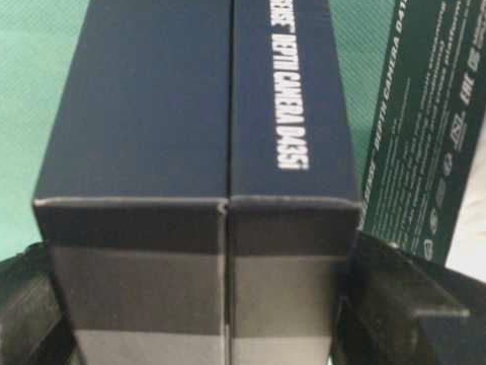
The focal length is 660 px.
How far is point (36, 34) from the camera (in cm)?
22.1
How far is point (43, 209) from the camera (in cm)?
8.9
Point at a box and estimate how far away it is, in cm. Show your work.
Pixel: (132, 194)
Edges: (35, 195), (226, 197)
Size in pixels = √((226 − 35)² + (197 − 195)²) = 191 px
Actual size ≈ 2.6 cm
Depth = focal length × actual size ÷ size in pixels = 660 × 2.6 ÷ 191 = 9.0 cm
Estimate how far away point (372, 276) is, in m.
0.112
